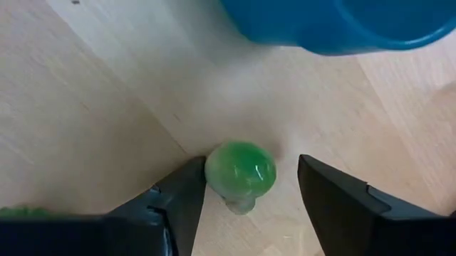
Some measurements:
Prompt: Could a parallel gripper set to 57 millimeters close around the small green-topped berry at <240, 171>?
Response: Yes.

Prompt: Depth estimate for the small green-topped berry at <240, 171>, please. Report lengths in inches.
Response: Approximately 3.7 inches.

